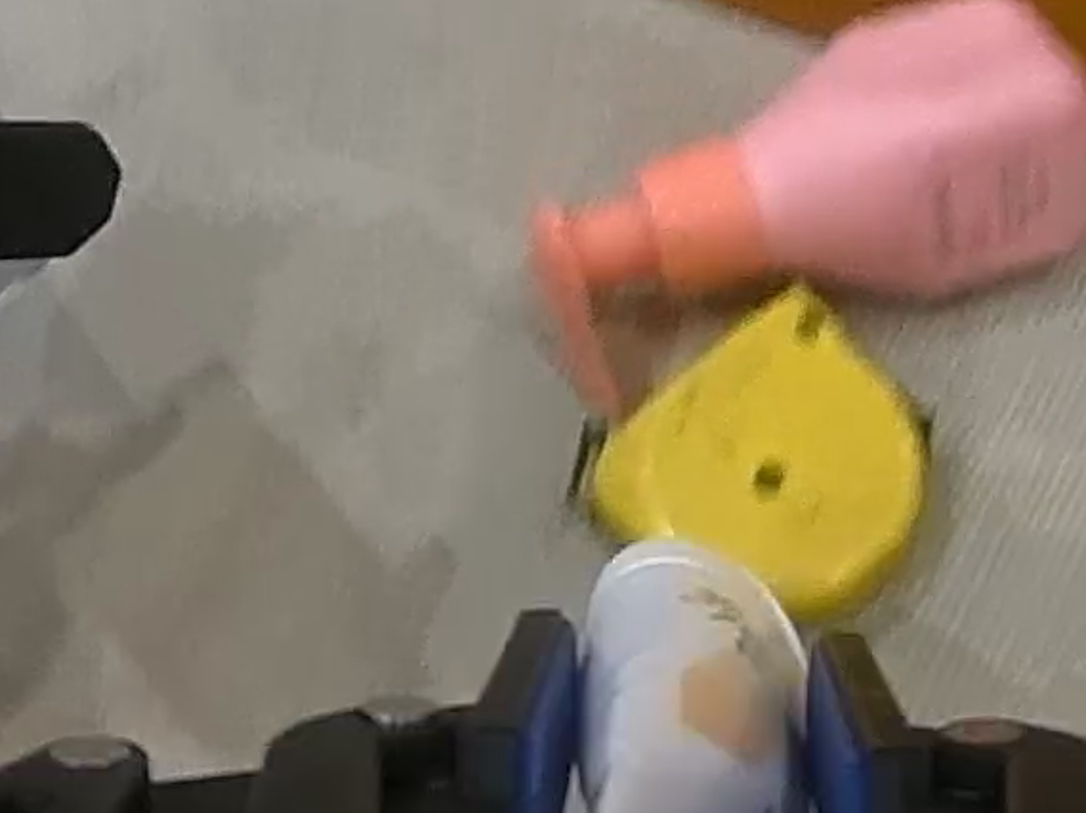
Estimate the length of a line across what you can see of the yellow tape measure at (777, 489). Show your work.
Physical span ≈ 5.2 cm
Edges: (673, 373), (873, 596)
Span in pixels = √((873 - 673)² + (596 - 373)²) = 300 px
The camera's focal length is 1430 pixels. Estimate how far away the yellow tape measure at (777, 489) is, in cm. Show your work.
Depth = focal length · physical span / span in pixels = 1430 · 5.2 / 300 = 24.8 cm
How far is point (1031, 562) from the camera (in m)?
0.252
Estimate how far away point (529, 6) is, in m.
0.316
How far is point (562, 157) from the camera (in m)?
0.297
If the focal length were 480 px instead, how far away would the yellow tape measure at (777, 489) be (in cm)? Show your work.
Depth = focal length · physical span / span in pixels = 480 · 5.2 / 300 = 8.3 cm
